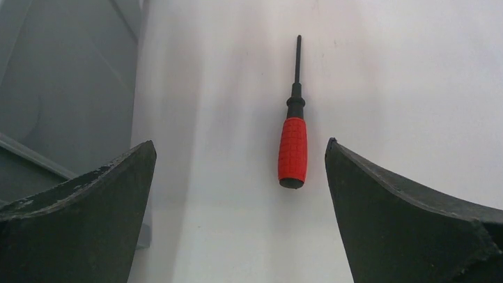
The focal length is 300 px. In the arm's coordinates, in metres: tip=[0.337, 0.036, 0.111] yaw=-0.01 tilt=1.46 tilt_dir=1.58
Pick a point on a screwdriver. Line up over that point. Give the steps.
Screwdriver: pixel (294, 136)
Spot straight below the gripper: (258, 206)
Gap right in the image: about 0.032 m
Gap up in the image: about 0.048 m
Image right, in the arm's axes = (cos(yaw), sin(yaw)) = (cos(-0.01), sin(-0.01)) = (1.000, -0.010)
Image up, in the arm's axes = (-sin(yaw), cos(yaw)) = (0.010, 1.000)
Move = gap right * image right + gap up * image up = 0.032 * (1.000, -0.010) + 0.048 * (0.010, 1.000) = (0.032, 0.048) m
Target = tip + move = (0.337, 0.036) + (0.032, 0.048) = (0.369, 0.084) m
Length of the move = sqrt(0.032^2 + 0.048^2) = 0.058 m
Lined up before the move (within 0.02 m)? 0.058 >= 0.02, so no
